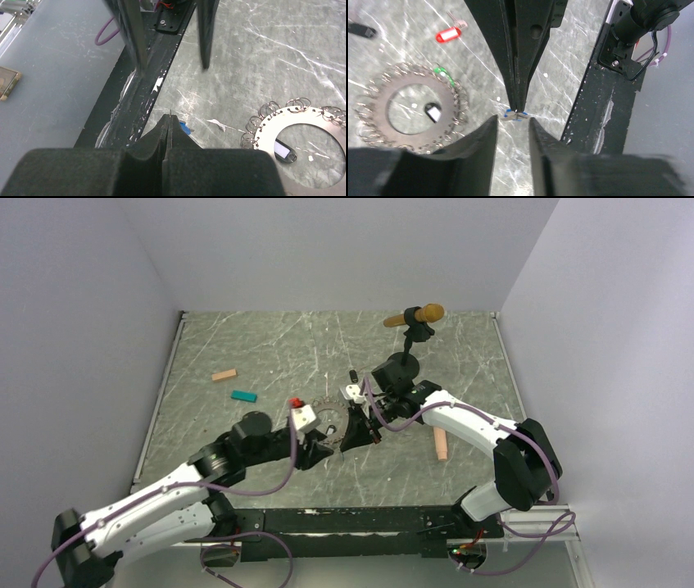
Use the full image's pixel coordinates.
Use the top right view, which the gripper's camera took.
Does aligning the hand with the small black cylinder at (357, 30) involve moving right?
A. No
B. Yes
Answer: A. No
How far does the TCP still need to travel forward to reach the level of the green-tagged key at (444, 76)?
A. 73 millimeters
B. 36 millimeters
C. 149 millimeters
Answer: C. 149 millimeters
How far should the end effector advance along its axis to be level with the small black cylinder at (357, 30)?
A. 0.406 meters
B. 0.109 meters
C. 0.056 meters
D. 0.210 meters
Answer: D. 0.210 meters
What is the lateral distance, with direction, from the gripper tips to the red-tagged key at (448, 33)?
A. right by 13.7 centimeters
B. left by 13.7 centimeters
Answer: B. left by 13.7 centimeters
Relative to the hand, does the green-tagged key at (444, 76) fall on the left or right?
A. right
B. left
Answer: B. left
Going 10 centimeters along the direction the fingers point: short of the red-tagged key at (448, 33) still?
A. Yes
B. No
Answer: A. Yes
